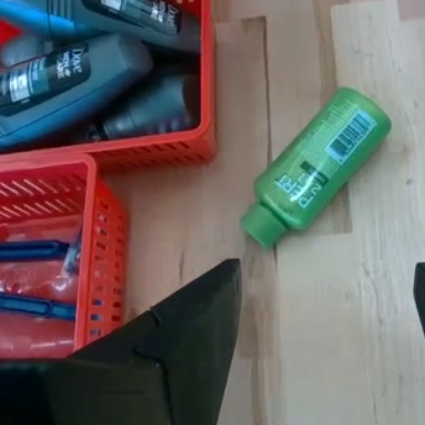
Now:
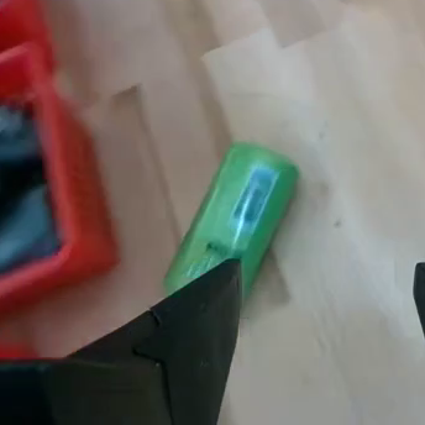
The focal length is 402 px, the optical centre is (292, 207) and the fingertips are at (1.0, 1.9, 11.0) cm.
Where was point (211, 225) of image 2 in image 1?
[311, 146]
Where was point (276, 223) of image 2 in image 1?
[360, 163]
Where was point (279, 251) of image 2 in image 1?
[354, 187]
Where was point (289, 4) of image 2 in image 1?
out of view
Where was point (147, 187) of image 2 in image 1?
[255, 103]
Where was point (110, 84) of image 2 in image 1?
[241, 8]
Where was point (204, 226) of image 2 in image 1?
[304, 145]
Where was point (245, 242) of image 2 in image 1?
[333, 170]
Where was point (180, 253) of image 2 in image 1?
[278, 161]
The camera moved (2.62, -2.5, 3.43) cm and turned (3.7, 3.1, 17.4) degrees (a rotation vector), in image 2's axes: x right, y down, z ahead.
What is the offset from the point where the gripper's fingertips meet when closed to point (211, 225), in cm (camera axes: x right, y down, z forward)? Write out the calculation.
In image 1: (311, 146)
Lens distortion: small
With the camera's turn undone = (311, 146) rotated by (-3.7, -3.1, -17.4) degrees = (274, 172)
Shift in x = 274 - 211 = 63 px
Pixels from centre = 274 - 292 = -18 px
Depth = (focal length * move right - pixels from centre * move ahead) / shift = (402 * 2.62 - (-18) * 3.43) / 63 = (1053.24 - (-61.74)) / 63 = 1114.98 / 63 = 17.7 cm
Right of the camera = (x - centre x) * depth / focal length = (211 - 292) * 17.7 / 402 = -3.6 cm
Down from the camera = (y - centre y) * depth / focal length = (225 - 207) * 17.7 / 402 = 0.8 cm
Offset = (right, down, depth) - fingertips = (-3.6, 0.8, 17.7) - (1.0, 1.9, 11.0) = (-4.6, -1.1, 6.7) cm
Would closing now pinch that exact spot? no
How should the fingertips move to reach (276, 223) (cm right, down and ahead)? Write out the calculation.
In image 1: (360, 163)
Lens distortion: small
With the camera's turn undone = (360, 163) rotated by (-3.7, -3.1, -17.4) degrees = (326, 174)
Shift in x = 326 - 276 = 50 px
Pixels from centre = 326 - 292 = 34 px
Depth = (focal length * move right - pixels from centre * move ahead) / shift = (402 * 2.62 - 34 * 3.43) / 50 = (1053.24 - 116.62) / 50 = 936.62 / 50 = 18.7 cm
Right of the camera = (x - centre x) * depth / focal length = (276 - 292) * 18.7 / 402 = -0.7 cm
Down from the camera = (y - centre y) * depth / focal length = (223 - 207) * 18.7 / 402 = 0.7 cm
Offset = (right, down, depth) - fingertips = (-0.7, 0.7, 18.7) - (1.0, 1.9, 11.0) = (-1.7, -1.2, 7.7) cm
Would closing now pinch that exact spot? no
